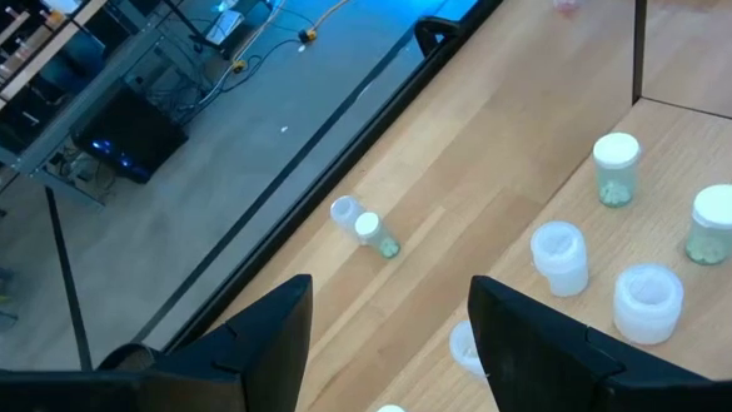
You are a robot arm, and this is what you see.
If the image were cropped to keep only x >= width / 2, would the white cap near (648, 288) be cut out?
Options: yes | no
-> no
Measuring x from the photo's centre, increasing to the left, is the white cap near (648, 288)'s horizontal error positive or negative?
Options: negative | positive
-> negative
